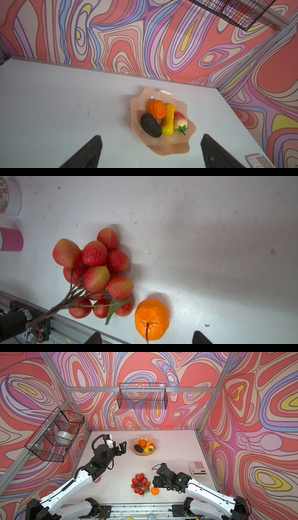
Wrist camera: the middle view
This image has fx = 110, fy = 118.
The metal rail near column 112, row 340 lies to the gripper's left.
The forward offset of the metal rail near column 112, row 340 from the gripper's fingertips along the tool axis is 0.10 m.
